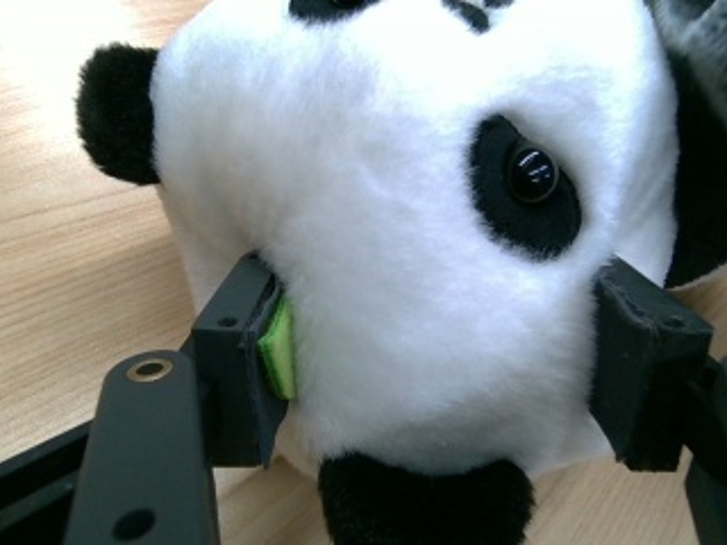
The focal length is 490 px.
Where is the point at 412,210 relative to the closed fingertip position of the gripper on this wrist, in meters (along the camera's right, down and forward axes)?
(-0.004, -0.017, -0.025)

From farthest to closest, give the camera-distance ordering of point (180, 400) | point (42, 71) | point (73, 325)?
point (42, 71) > point (73, 325) > point (180, 400)

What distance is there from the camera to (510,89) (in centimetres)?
9.0

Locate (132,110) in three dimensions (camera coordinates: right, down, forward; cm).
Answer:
(-4.6, -3.3, 9.9)

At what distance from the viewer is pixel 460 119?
0.087 m

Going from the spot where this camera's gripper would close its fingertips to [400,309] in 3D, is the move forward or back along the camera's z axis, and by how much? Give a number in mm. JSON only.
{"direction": "back", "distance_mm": 24}

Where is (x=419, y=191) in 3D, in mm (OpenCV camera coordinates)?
(10, -14, 87)

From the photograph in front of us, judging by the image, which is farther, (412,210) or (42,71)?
(42,71)

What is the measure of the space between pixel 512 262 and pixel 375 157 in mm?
31

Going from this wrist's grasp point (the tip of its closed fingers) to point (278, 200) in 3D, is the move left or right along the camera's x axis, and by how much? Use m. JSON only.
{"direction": "left", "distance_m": 0.030}

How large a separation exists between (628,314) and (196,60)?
92 millimetres

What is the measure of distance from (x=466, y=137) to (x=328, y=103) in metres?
0.026

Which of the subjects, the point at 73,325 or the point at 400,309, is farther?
the point at 73,325

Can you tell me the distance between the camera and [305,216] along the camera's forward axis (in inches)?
3.76

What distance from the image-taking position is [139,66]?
0.097 m

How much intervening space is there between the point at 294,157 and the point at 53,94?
143mm

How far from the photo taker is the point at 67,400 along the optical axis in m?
0.125

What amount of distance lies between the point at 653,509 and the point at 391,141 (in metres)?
0.140

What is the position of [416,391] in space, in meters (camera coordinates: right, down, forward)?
(0.010, 0.021, 0.087)

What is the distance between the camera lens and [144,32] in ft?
0.714

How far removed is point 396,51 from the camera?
87 mm

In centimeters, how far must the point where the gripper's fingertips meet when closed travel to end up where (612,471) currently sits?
9.3

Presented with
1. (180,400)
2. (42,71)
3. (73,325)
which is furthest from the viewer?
(42,71)

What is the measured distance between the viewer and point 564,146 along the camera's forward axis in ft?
0.306

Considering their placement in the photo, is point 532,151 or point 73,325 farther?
point 73,325

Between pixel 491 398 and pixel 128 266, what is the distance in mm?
117

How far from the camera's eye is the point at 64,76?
0.625ft
